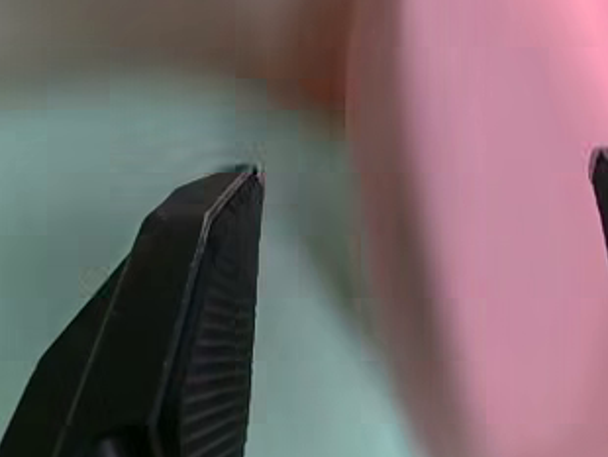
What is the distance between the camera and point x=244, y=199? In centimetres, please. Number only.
8.9

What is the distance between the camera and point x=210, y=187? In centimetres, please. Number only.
8.6

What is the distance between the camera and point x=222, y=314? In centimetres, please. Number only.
7.8

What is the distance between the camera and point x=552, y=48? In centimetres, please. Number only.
23.1

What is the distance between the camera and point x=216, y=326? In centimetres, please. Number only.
7.6

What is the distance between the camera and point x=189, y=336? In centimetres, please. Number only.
6.9

